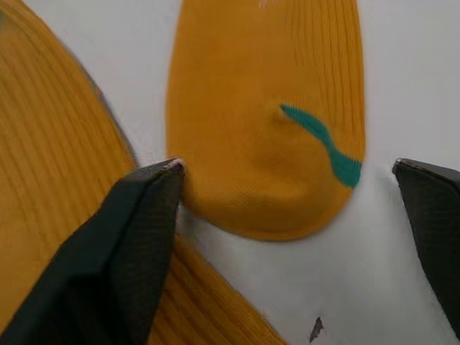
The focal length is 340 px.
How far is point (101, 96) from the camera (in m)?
0.121
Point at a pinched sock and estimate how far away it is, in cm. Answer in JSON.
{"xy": [266, 146], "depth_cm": 10.0}
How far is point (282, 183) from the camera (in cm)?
9.9
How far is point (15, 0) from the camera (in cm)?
13.2
